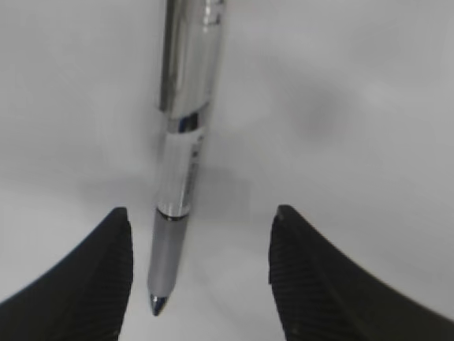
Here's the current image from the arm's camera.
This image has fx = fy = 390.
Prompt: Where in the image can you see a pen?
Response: (182, 143)

